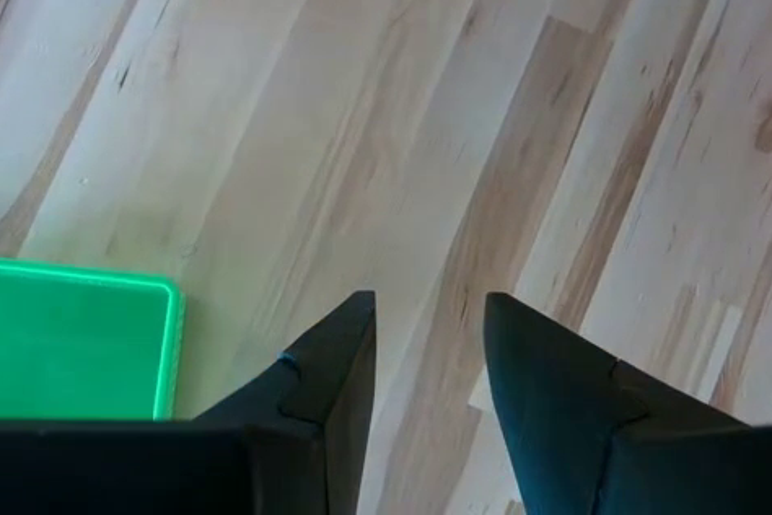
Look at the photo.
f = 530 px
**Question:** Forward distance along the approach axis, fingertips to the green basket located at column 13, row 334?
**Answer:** 6.2in

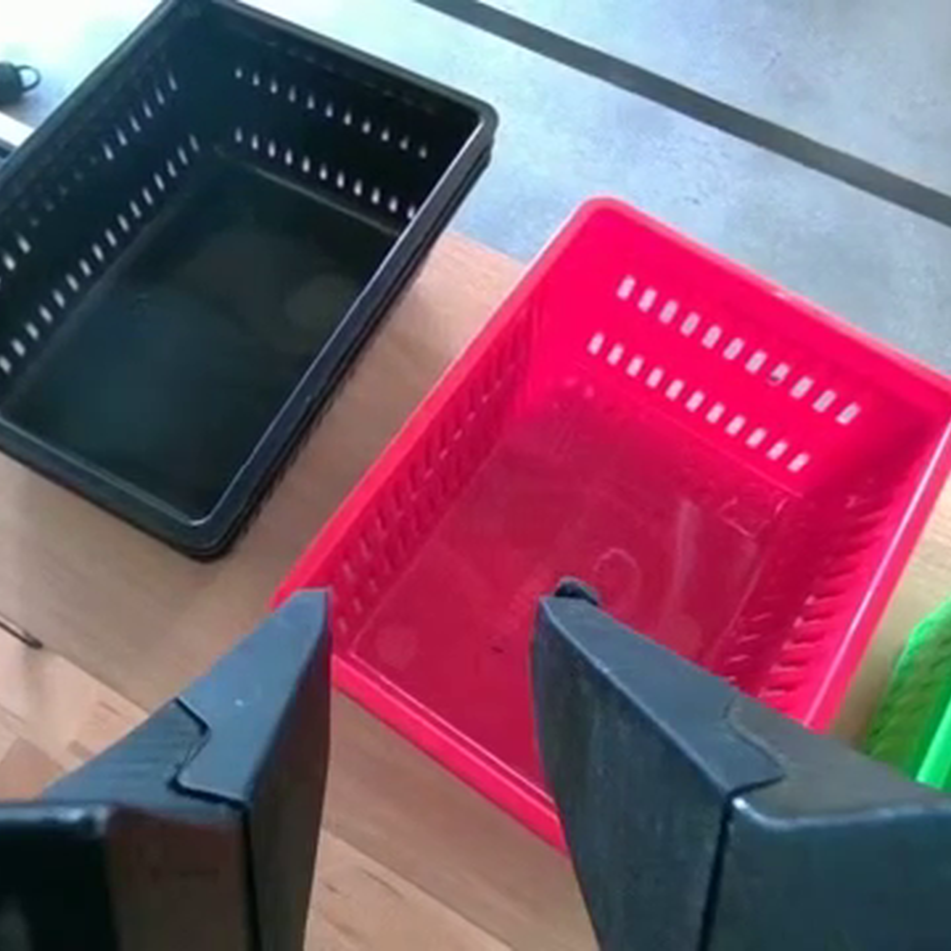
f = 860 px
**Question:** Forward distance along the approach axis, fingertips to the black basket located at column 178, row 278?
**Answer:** 8.1in

